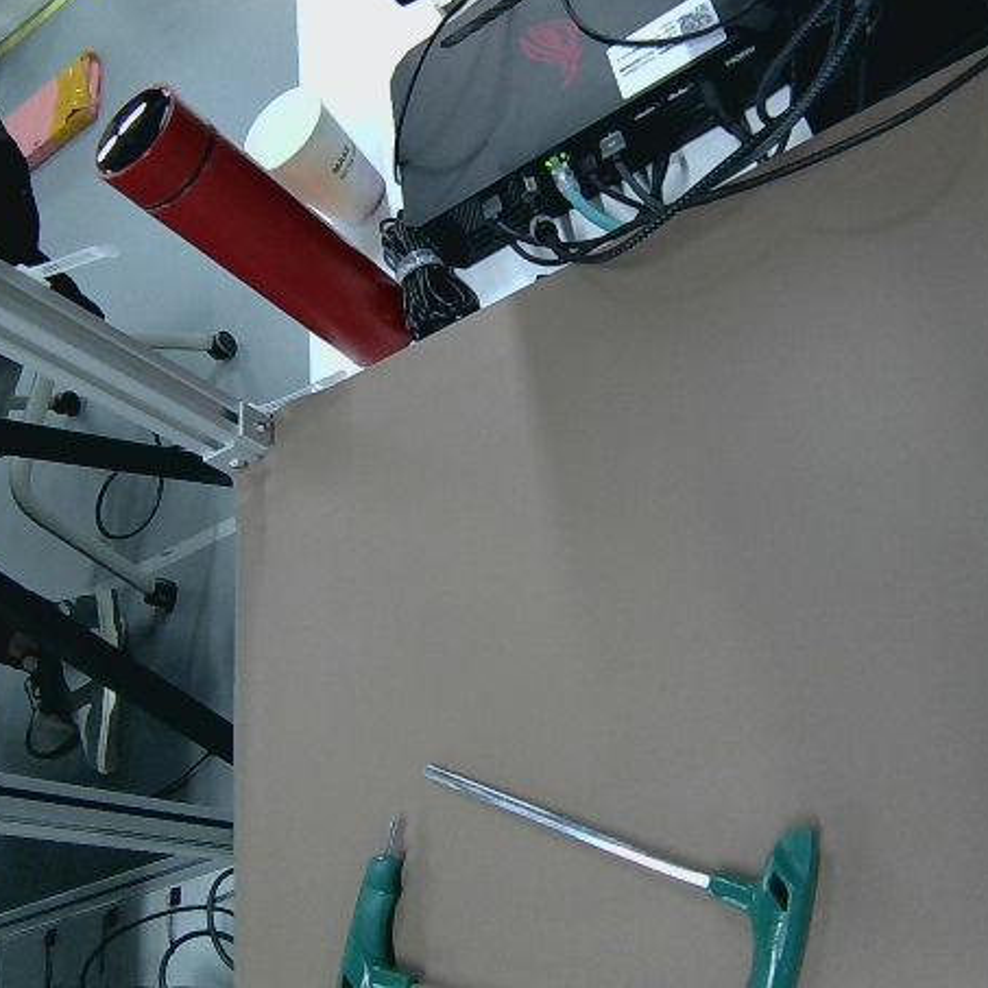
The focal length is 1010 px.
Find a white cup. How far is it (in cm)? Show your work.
Location: (295, 138)
Edge pixels: (266, 106), (372, 213)
Size in the image = sqrt((372 - 266)^2 + (213 - 106)^2) = 151 px
Actual size: about 11.0 cm
Distance = focal length * actual size / size in the image = 1010 * 11.0 / 151 = 73.6 cm
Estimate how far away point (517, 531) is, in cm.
52.1
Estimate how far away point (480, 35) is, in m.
0.74
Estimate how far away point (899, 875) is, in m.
0.37
